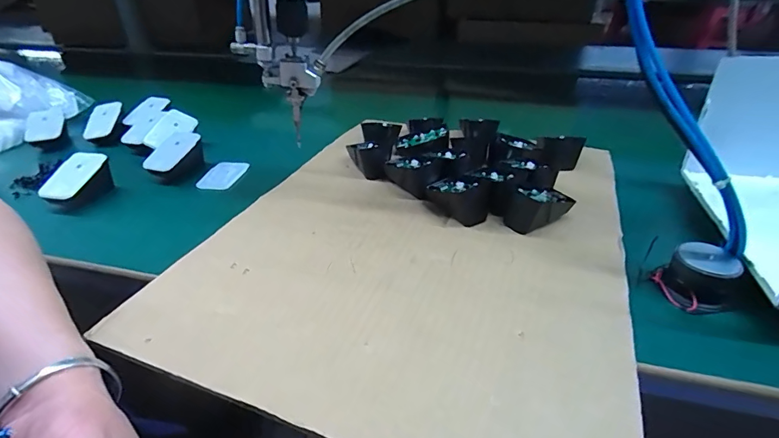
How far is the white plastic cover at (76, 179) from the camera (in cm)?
46.6
